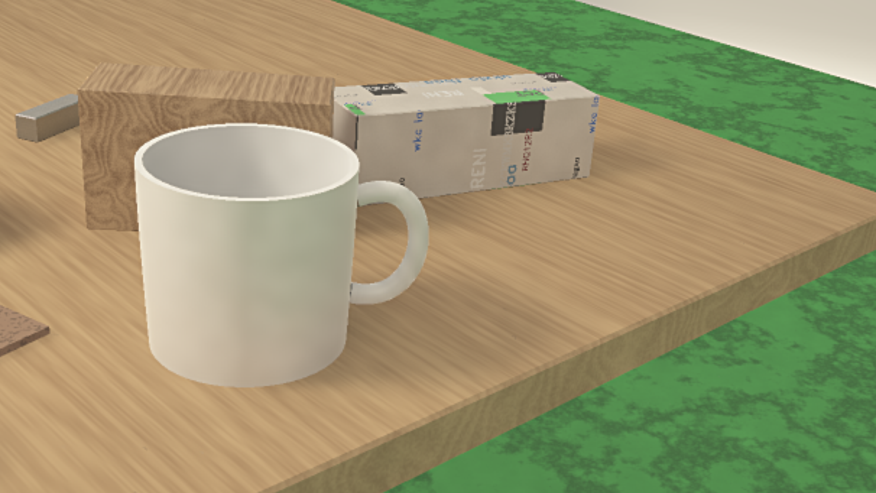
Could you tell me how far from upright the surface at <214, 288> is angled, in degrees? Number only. 2
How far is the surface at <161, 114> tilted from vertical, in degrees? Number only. 0
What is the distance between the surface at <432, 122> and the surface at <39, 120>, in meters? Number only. 0.26
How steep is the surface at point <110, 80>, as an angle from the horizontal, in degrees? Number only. 0
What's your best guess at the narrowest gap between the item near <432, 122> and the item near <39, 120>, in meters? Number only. 0.18
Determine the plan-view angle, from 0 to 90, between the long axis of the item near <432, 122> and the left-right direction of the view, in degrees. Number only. 27
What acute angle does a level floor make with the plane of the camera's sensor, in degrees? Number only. 66
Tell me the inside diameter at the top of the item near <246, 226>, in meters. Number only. 0.09
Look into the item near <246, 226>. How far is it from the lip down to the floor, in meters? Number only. 0.08
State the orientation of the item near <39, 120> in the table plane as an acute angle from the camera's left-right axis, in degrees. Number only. 69
